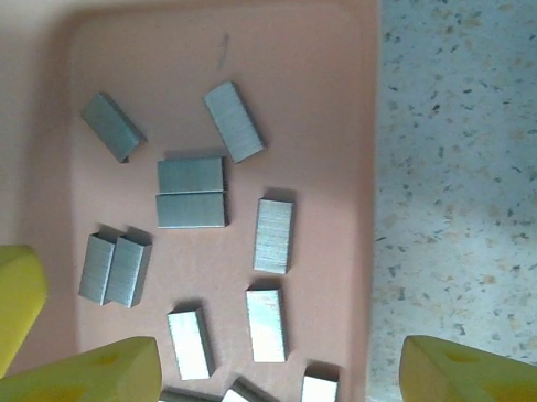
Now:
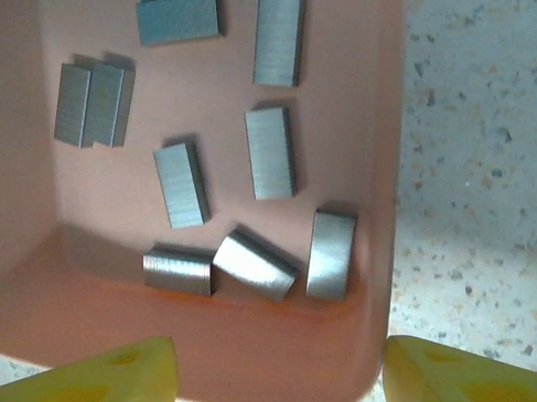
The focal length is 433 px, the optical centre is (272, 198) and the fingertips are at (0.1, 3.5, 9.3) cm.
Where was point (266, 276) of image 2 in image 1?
out of view
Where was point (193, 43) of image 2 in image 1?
[203, 229]
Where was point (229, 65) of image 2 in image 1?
[233, 248]
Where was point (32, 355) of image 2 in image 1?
out of view
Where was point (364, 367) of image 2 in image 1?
out of view
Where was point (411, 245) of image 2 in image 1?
out of view
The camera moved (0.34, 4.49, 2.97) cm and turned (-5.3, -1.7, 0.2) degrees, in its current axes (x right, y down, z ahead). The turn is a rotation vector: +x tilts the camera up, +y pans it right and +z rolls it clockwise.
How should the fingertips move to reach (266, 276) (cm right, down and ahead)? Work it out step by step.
Match in image 1: out of view, so can't triangulate
Depth by eye ~ 14.0 cm
Right of the camera = (x - centre x) * depth / focal length = (266 - 272) * 14.0 / 433 = -0.2 cm
Down from the camera = (y - centre y) * depth / focal length = (276 - 198) * 14.0 / 433 = 2.5 cm
Offset = (right, down, depth) - fingertips = (-0.2, 2.5, 14.0) - (0.1, 3.5, 9.3) = (-0.3, -1.0, 4.7) cm
Between the fingers? no
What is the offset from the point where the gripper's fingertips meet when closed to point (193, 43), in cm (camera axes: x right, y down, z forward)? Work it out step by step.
Match in image 1: (203, 229)
Lens distortion: small
With the camera's turn undone = (203, 229) rotated by (5.3, 1.7, -0.2) degrees = (216, 189)
Parallax in y = 189 - 43 = 146 px
Pixels from centre = 189 - 198 = -9 px
Depth = (focal length * move down - pixels from centre * move ahead) / parallax = (433 * 4.49 - (-9) * 2.97) / 146 = (1944.17 - (-26.73)) / 146 = 1970.9 / 146 = 13.5 cm
Right of the camera = (x - centre x) * depth / focal length = (193 - 272) * 13.5 / 433 = -2.5 cm
Down from the camera = (y - centre y) * depth / focal length = (43 - 198) * 13.5 / 433 = -4.8 cm
Offset = (right, down, depth) - fingertips = (-2.5, -4.8, 13.5) - (0.1, 3.5, 9.3) = (-2.6, -8.3, 4.2) cm
Between the fingers? no
